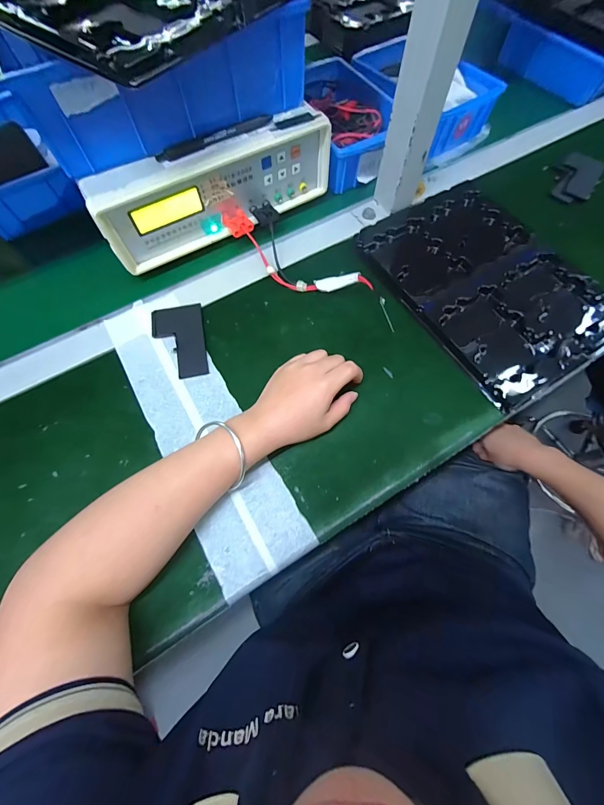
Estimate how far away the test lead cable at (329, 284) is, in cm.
41.4
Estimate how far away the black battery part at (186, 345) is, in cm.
38.8
